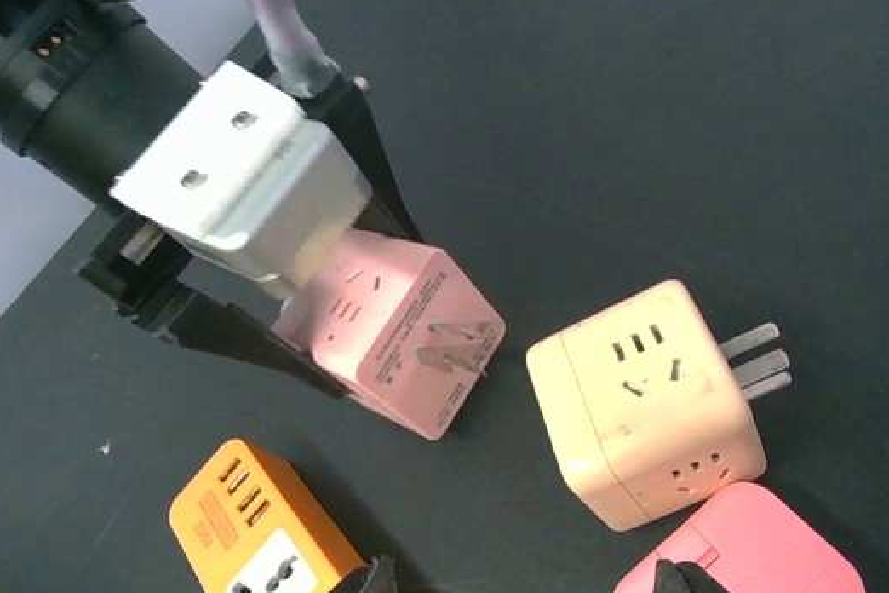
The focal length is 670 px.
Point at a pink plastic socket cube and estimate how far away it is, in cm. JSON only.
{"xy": [394, 321], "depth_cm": 23.8}
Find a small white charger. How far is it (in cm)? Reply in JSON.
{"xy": [249, 181], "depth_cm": 18.2}
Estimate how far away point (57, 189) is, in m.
0.606
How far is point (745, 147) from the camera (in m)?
0.297
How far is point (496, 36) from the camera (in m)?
0.427
